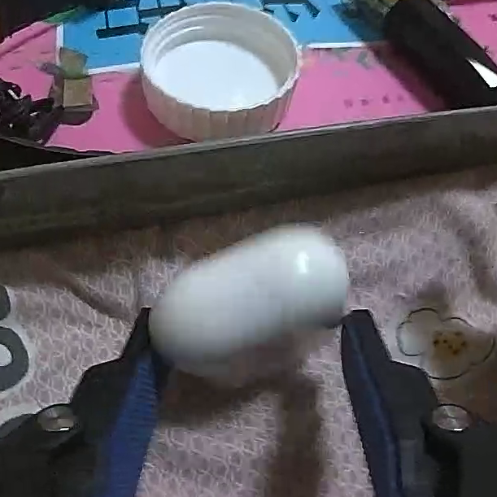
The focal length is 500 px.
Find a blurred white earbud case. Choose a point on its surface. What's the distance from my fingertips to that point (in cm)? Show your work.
Where the fingertips would meet: at (259, 324), depth ~ 13.1 cm
Blurred white earbud case: at (253, 310), depth ~ 10.4 cm
Forward = object depth - fingertip depth = 10.4 - 13.1 = -2.7 cm
Right of the fingertips ~ -0.1 cm
Down from the fingertips ~ -1.0 cm
Distance = sqrt(forward**2 + right**2 + down**2) = sqrt((-2.7)**2 + (-0.1)**2 + (-1.0)**2) = 2.9 cm
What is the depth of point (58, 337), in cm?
12.7
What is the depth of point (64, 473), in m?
0.07
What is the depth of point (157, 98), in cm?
14.5
